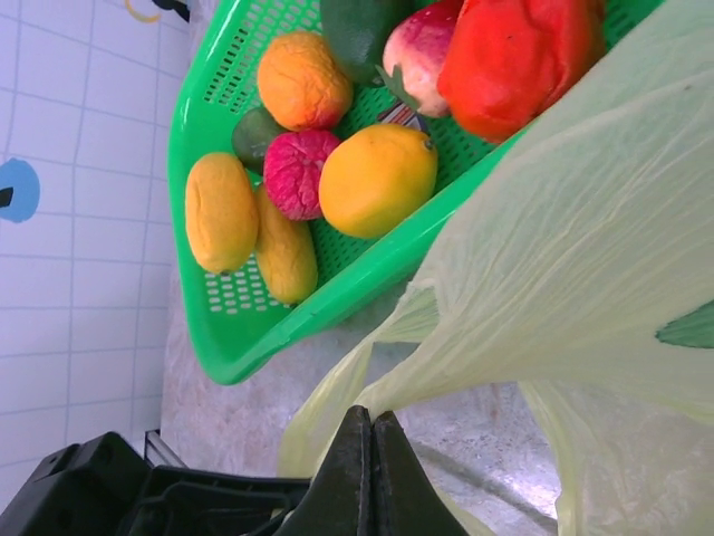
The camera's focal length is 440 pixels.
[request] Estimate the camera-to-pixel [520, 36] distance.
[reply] Its depth is about 6.8 inches.
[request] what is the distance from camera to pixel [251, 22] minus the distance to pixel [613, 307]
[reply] About 8.0 inches further away.
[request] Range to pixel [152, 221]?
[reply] Its depth is about 27.4 inches.
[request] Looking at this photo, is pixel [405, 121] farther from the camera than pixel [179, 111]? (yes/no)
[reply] No
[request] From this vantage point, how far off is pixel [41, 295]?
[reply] 23.7 inches from the camera.
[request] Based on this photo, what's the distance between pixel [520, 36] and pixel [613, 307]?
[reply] roughly 4.5 inches
